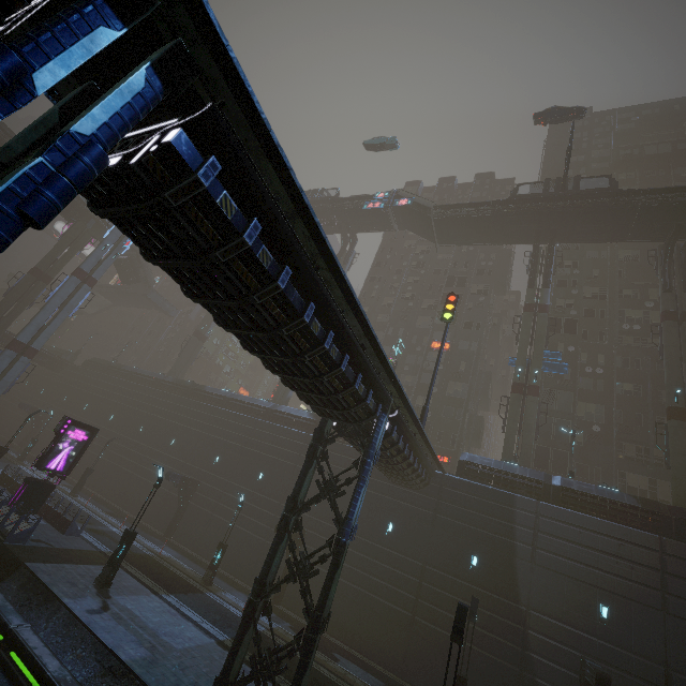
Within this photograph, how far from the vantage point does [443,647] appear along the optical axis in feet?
65.4

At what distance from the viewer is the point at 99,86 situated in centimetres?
664

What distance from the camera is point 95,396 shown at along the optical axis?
147 ft

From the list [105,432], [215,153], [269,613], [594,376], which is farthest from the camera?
[105,432]

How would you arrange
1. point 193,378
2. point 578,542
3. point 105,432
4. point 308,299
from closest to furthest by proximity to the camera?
point 308,299 < point 578,542 < point 105,432 < point 193,378

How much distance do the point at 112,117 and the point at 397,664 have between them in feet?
91.6

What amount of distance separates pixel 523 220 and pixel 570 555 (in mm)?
29314

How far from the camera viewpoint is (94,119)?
4.41 meters

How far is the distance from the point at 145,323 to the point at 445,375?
6005cm

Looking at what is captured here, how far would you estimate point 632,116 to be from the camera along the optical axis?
174 feet

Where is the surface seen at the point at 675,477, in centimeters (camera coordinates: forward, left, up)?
(2364, -2294, -927)

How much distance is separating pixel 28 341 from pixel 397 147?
45040 mm

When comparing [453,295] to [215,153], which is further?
[453,295]

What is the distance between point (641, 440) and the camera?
102 feet

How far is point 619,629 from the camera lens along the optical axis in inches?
710

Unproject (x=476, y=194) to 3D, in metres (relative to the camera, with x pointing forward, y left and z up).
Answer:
(54.44, -21.18, 23.56)

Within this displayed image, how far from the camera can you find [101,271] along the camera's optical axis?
1487 inches

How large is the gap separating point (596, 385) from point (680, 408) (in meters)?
9.19

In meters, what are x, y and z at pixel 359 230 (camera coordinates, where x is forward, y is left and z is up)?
(48.28, -2.34, 15.77)

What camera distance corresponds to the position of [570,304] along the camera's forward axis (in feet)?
127

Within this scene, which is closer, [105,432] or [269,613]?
[269,613]

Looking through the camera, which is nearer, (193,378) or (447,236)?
(447,236)

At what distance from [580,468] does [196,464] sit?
36170 mm
